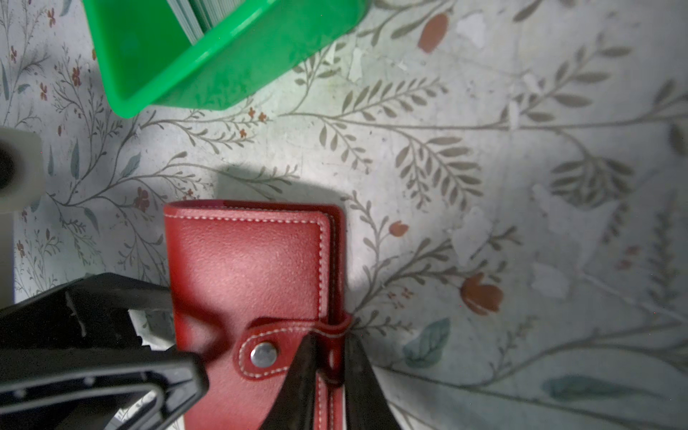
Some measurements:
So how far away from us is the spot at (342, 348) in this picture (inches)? 3.6 in
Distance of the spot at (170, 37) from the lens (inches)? 4.0 in
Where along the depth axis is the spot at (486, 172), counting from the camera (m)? 0.074 m
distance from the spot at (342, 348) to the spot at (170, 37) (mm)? 139 mm
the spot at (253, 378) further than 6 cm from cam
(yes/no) Yes
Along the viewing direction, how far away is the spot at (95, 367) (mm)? 76 mm
